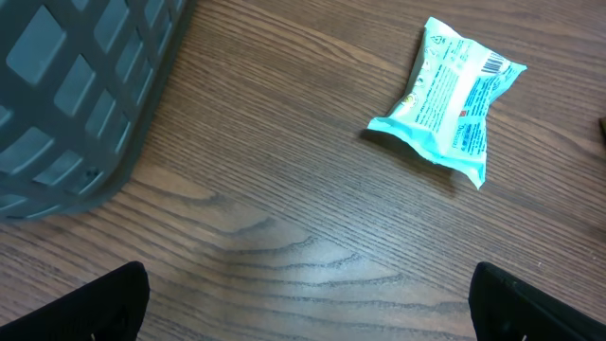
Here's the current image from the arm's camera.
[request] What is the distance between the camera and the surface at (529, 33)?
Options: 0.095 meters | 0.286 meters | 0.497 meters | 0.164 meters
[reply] 0.286 meters
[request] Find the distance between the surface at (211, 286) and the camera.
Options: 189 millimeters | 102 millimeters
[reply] 189 millimeters
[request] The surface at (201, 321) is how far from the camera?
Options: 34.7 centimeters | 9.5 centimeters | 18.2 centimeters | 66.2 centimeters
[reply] 18.2 centimeters
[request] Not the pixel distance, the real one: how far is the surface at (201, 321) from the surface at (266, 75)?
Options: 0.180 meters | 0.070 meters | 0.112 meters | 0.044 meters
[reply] 0.180 meters
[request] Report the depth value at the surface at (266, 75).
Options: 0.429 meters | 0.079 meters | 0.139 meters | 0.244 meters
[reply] 0.244 meters
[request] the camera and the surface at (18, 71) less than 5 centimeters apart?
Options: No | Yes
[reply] No
